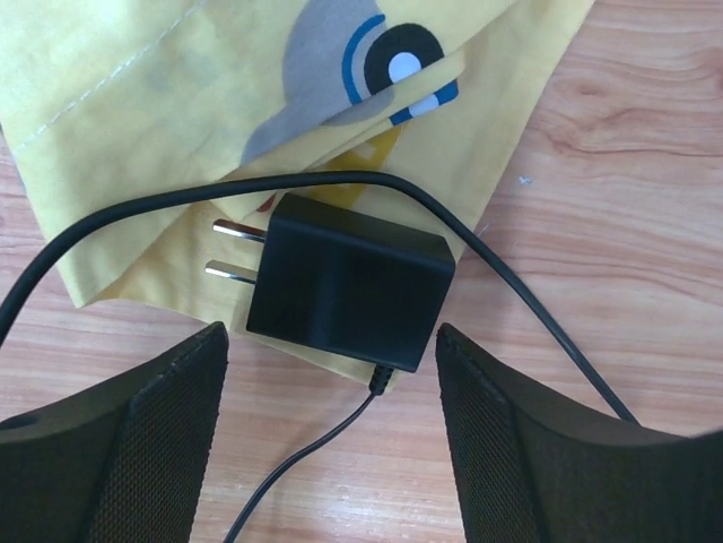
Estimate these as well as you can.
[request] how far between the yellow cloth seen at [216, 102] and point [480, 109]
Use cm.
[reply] 6.9
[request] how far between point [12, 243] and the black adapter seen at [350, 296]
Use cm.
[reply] 10.8
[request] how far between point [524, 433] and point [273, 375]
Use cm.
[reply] 10.7
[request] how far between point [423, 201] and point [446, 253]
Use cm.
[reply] 1.7
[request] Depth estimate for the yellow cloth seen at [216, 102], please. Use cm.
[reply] 10.1
